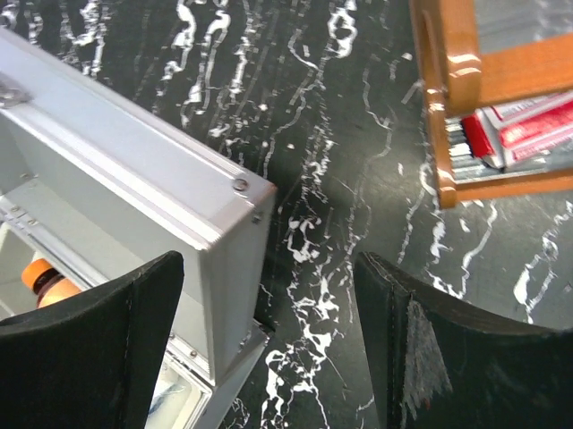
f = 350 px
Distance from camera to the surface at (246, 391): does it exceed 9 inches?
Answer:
Yes.
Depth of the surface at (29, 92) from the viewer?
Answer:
6.4 inches.
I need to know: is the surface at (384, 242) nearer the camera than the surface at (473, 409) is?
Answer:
No.
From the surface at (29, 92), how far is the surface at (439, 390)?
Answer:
7.9 inches.
